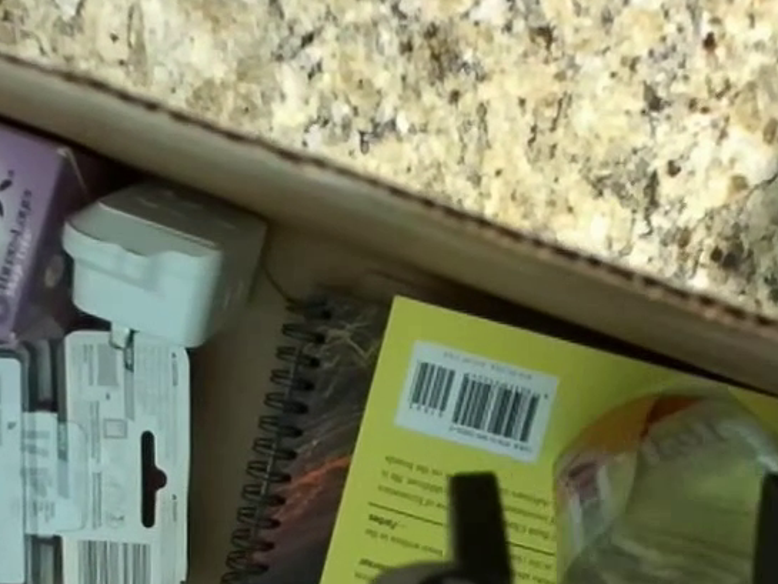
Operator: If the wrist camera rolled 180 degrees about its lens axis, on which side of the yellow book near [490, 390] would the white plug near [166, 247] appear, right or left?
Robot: right
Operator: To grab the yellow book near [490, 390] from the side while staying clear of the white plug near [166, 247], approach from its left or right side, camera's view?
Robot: right
